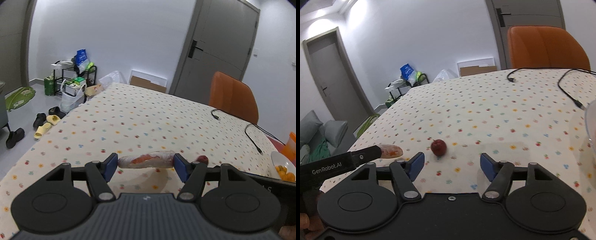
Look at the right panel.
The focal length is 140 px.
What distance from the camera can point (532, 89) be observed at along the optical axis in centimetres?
27.7

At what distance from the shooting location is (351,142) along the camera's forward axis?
1207 mm

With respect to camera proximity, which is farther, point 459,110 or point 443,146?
point 459,110

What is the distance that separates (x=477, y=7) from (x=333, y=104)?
2.53m

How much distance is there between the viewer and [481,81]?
0.39 meters

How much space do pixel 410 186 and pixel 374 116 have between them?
2690mm

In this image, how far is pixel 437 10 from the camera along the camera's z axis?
1.21 m

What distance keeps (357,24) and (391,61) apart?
1063 millimetres

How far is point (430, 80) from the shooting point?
1.84 metres

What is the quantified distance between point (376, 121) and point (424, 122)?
7.49 inches

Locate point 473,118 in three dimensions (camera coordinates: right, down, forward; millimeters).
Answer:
(38, -7, 254)

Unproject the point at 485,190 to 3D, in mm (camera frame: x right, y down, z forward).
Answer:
(37, 76, 138)

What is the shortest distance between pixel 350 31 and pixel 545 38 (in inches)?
111.50

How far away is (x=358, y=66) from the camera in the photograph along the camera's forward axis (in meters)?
1.98

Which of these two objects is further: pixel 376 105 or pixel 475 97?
pixel 376 105

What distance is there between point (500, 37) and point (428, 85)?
1.23 metres

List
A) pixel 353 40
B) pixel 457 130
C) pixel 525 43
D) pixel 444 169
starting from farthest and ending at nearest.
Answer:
pixel 353 40 > pixel 525 43 > pixel 457 130 > pixel 444 169

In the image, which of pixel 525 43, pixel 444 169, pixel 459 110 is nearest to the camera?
pixel 444 169

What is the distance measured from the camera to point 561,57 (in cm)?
42.9

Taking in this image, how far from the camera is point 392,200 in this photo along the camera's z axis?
4.9 centimetres

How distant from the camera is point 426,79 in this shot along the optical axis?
5.990ft

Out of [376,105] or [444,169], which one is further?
[376,105]

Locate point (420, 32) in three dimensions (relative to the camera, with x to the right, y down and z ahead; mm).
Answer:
(-403, -1125, 1435)
